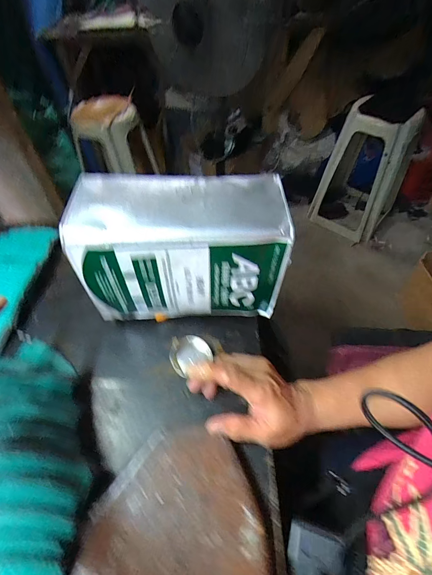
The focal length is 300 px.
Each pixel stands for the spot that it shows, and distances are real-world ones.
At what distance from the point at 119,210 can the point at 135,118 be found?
1.349 meters

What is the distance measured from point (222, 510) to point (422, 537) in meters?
0.155

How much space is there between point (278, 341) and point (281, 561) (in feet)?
3.279

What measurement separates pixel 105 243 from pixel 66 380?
17.4 centimetres

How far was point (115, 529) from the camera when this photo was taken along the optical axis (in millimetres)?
264

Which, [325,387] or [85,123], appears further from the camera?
[85,123]

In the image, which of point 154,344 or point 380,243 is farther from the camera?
point 380,243

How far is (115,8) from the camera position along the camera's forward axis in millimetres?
1727

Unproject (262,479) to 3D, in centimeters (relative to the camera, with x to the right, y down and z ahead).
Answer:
(4.7, 19.3, 29.8)

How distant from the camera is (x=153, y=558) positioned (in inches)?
9.95

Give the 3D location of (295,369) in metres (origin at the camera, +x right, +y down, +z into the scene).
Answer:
(0.323, 0.337, 1.209)

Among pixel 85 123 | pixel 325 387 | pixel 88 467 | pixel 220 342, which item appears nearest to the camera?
pixel 88 467

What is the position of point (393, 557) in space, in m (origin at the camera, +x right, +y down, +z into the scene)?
(0.132, 0.200, 0.219)

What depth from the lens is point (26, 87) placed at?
144.9 cm

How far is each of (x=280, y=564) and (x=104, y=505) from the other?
166 millimetres

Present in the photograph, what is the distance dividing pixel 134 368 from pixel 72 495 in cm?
14.3

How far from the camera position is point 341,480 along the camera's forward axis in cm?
35.4

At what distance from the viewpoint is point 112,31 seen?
1.316 m

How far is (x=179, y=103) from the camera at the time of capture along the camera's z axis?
1459 mm

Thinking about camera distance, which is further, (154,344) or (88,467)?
(154,344)

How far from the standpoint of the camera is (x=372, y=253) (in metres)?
1.366

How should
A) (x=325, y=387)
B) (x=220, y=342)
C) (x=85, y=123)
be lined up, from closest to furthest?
1. (x=325, y=387)
2. (x=220, y=342)
3. (x=85, y=123)

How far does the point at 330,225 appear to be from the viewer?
1.481 meters
